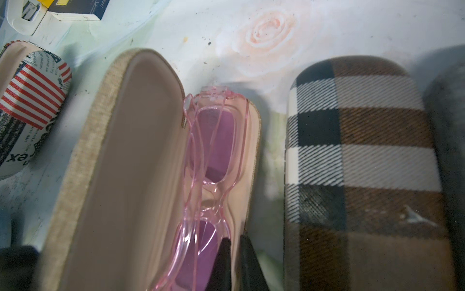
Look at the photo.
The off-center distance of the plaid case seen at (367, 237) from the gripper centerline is 52 millimetres to the right.
